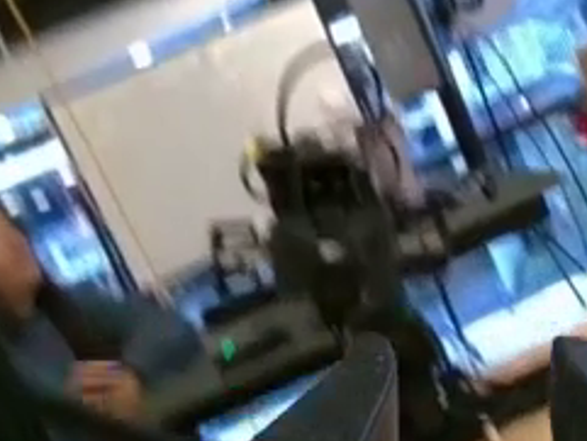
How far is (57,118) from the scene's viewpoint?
336.8 cm

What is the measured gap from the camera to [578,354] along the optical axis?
92 millimetres

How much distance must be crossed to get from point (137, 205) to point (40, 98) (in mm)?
712

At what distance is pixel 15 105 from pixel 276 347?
282.2 cm

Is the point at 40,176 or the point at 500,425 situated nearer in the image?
the point at 500,425

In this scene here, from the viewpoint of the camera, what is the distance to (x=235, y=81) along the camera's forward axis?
10.956ft

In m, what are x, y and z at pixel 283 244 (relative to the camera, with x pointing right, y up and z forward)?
(-0.005, -0.018, 0.595)

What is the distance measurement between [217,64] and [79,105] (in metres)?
0.573

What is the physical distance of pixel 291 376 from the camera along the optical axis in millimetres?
1111

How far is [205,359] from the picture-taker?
1239 mm

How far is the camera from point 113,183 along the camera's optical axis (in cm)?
332.4

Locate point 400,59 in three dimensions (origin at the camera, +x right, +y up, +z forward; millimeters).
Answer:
(177, 259, 1270)

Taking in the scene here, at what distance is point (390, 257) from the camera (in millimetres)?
604

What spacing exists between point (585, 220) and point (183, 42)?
197.5 centimetres

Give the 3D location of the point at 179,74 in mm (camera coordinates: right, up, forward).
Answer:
(-448, 593, 3329)

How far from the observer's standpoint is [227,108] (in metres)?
3.338

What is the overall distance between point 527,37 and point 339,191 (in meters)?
3.344

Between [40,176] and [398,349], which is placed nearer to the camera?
[398,349]

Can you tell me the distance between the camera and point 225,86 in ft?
10.954

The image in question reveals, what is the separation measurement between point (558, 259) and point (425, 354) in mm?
3056
